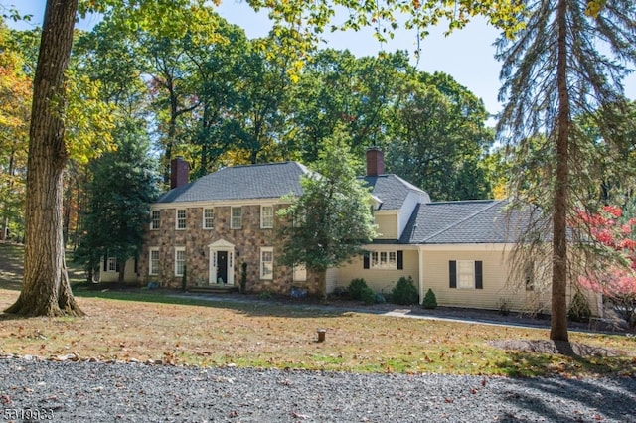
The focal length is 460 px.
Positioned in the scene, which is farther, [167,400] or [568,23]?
[568,23]

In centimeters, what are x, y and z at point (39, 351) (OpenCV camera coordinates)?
(-388, 194, 641)

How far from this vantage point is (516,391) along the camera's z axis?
5727 millimetres

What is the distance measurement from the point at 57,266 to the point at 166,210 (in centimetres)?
1599

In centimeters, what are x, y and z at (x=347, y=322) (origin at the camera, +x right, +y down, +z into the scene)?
(87, 328, 1362)

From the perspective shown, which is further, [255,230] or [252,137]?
[252,137]

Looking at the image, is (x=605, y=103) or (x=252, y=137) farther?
(x=252, y=137)

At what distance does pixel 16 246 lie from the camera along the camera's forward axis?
36.5m

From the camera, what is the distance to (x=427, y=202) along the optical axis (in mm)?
24734

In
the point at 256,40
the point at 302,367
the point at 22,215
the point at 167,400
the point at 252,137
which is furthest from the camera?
the point at 252,137

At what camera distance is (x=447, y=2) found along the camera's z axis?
22.6ft

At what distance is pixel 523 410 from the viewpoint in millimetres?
4965

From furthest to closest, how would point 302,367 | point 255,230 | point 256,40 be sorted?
point 255,230 > point 256,40 > point 302,367

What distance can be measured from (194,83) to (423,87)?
17777 millimetres

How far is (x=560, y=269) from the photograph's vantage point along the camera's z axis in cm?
1052

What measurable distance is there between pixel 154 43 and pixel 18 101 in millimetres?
13735

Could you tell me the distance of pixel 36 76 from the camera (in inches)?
381

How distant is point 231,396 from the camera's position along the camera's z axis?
4.87 metres

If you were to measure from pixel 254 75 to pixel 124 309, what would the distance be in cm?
2512

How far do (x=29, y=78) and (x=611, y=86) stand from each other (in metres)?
23.8

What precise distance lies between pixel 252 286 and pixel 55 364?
1671 centimetres

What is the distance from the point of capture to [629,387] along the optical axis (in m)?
6.42

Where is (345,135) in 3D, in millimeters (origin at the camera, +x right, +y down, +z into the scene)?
(1189, -3307, 20047)
